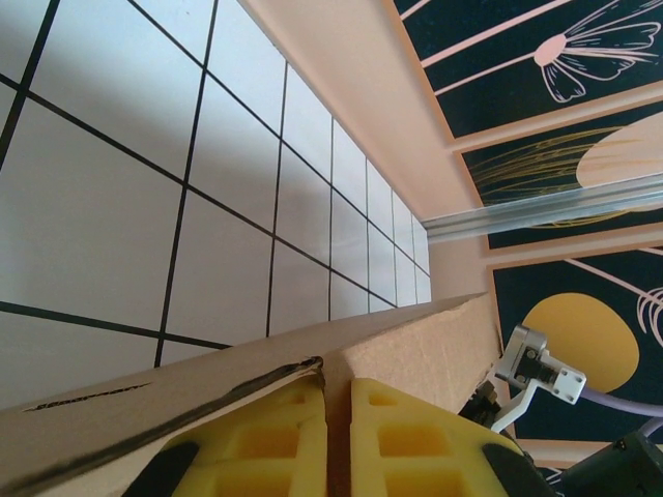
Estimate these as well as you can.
20 cm: is the point at (x=289, y=434) farther than that from the camera? Yes or no?
Answer:
no
Work out whether the point at (x=526, y=91) or the point at (x=172, y=87) is the more distant one.
Answer:
The farther one is the point at (x=526, y=91).
Which object has the greater depth, the point at (x=284, y=119) or the point at (x=41, y=396)?
Answer:
I'd go with the point at (x=284, y=119).
